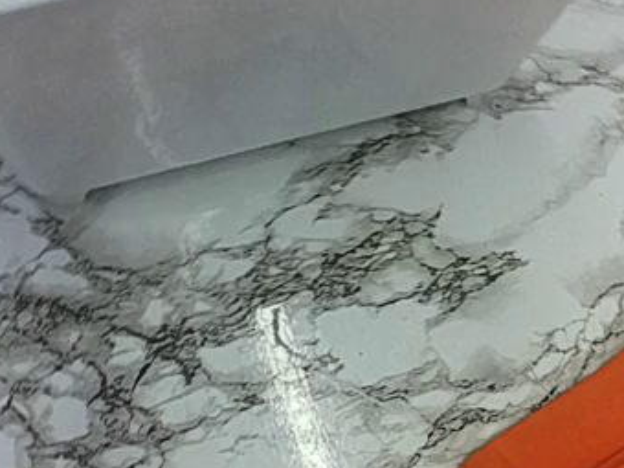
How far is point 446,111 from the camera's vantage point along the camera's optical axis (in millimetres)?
371

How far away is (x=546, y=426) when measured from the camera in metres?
0.282

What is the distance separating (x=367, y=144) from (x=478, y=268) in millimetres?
96

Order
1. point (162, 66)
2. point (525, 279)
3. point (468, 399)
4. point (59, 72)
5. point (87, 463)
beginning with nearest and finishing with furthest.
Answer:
point (59, 72)
point (162, 66)
point (87, 463)
point (468, 399)
point (525, 279)

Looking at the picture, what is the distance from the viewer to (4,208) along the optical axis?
1.053 ft

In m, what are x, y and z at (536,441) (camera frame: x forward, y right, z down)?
(0.278, 0.107, 0.104)

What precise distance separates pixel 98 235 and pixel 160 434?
0.355 feet

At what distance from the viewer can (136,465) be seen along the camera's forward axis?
0.269 meters

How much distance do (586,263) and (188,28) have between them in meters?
0.253

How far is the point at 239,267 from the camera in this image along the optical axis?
1.038 ft

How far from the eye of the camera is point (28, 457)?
26.5cm

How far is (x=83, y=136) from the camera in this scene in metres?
0.239

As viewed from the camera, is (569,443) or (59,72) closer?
(59,72)

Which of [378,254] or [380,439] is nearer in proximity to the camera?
[380,439]

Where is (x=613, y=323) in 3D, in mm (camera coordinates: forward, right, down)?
(313, 166, 52)

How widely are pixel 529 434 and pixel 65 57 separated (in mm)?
260

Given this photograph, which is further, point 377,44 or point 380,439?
point 380,439

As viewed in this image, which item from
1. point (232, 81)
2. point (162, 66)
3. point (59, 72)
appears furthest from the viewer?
point (232, 81)

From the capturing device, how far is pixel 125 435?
0.275m

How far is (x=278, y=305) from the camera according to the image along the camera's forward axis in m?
0.309

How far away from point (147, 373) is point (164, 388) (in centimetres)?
1.1

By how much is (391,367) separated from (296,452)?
2.47 inches

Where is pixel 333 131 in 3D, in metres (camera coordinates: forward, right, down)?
(0.358, 0.012, -0.060)
